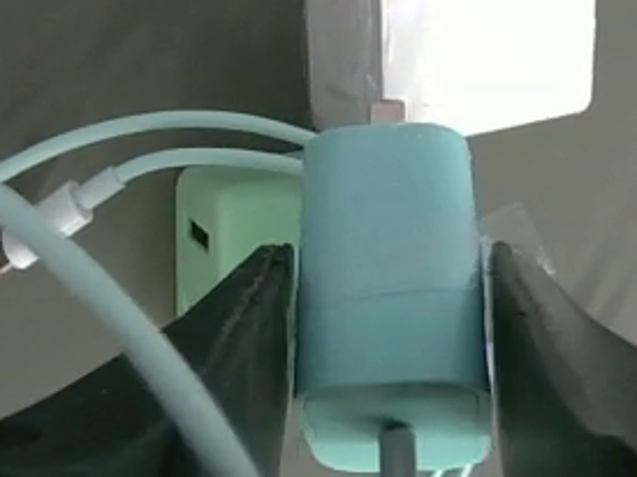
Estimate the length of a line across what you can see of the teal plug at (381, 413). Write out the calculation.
Actual size ≈ 2.7 cm
Endpoints: (299, 413), (492, 413)
Size in the image = 492 − 299 = 193 px
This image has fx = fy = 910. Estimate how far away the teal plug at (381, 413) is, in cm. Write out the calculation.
Depth = focal length × actual size / size in the image = 910 × 2.7 / 193 = 12.7 cm
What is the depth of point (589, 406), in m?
0.08
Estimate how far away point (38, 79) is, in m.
0.16
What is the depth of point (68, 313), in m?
0.17
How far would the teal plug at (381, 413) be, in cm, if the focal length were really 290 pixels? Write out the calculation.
Depth = focal length × actual size / size in the image = 290 × 2.7 / 193 = 4.1 cm
